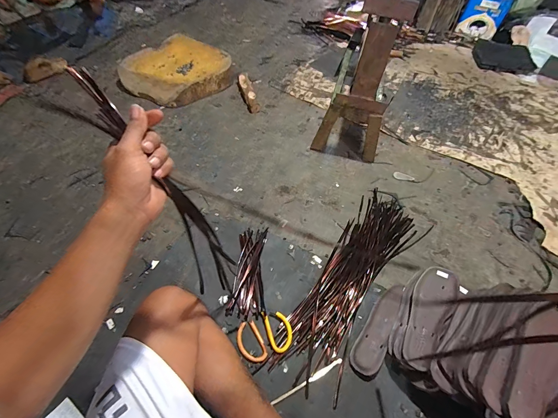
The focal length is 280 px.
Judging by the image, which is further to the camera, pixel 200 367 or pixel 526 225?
pixel 526 225

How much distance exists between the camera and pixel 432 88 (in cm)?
143.0

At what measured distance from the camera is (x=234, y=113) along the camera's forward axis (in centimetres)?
121.7

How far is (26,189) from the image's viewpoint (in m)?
0.909

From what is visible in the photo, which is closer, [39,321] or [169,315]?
[39,321]

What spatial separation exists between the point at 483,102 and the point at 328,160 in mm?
884

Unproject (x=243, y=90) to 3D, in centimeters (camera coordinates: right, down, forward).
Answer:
(-15.9, -53.6, 126.7)

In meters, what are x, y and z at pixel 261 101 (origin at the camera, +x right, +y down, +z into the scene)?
(-0.079, -0.488, 1.282)

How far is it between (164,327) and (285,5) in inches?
91.44

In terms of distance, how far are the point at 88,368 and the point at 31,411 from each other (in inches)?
16.45

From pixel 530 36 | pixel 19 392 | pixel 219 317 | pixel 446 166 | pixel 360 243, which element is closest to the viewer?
pixel 19 392

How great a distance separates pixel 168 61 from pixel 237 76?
368mm

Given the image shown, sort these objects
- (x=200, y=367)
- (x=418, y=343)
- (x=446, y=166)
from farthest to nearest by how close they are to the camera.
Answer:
(x=446, y=166) → (x=418, y=343) → (x=200, y=367)

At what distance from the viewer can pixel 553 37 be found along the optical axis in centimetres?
156.4

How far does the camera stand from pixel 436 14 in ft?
5.620

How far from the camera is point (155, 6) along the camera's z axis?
75.32 inches

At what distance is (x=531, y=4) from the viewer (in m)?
1.671

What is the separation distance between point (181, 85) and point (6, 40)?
124.4 centimetres

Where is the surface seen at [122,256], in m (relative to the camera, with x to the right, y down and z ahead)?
(-0.180, 0.054, 0.323)

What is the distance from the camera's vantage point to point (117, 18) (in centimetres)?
171.0

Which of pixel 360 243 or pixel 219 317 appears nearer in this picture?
pixel 219 317

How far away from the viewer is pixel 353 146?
116.5cm

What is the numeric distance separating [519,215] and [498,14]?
1.435m
